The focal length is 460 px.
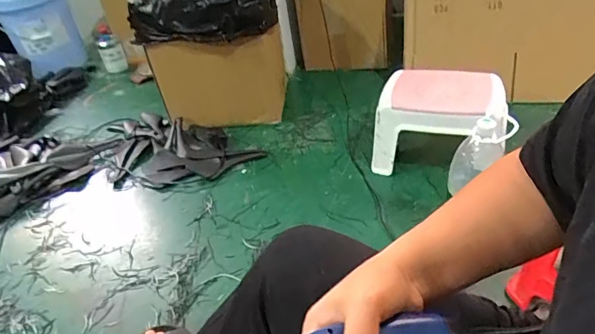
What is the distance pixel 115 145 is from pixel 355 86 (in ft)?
2.646

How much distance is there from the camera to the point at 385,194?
44.77 inches

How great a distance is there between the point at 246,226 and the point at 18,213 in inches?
25.08

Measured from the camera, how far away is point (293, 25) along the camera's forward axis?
172.7 centimetres

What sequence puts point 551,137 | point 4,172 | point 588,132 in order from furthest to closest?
1. point 4,172
2. point 551,137
3. point 588,132

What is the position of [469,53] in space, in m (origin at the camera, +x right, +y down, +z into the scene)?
(0.506, -0.334, 1.339)

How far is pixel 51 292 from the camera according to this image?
1.012m

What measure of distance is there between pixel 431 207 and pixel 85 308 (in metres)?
0.809

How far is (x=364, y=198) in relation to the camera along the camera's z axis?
1.143 m

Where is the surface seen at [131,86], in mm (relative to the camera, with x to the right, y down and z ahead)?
(-630, -307, 1727)

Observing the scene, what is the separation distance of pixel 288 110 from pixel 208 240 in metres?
0.573

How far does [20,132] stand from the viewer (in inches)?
59.05

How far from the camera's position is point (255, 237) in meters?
1.086

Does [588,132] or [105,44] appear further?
[105,44]

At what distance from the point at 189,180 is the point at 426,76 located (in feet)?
2.305

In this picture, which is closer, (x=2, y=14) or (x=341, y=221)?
(x=341, y=221)

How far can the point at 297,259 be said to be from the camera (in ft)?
1.589

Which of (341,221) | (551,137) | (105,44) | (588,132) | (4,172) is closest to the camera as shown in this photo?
(588,132)

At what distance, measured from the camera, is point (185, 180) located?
4.157 ft

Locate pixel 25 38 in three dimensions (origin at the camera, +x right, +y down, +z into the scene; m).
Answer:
(-0.965, -0.456, 1.615)

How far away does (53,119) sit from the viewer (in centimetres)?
155.5

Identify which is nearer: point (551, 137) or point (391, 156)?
point (551, 137)

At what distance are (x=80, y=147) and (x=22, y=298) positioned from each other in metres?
0.532
